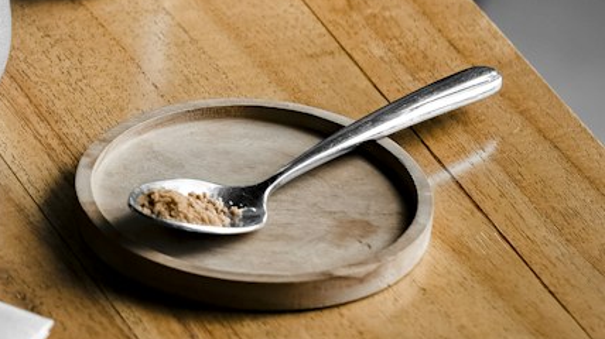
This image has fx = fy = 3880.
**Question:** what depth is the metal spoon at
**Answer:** roughly 4.0 ft

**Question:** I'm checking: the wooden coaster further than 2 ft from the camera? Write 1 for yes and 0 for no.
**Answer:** 1

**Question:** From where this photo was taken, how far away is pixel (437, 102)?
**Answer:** roughly 4.1 ft

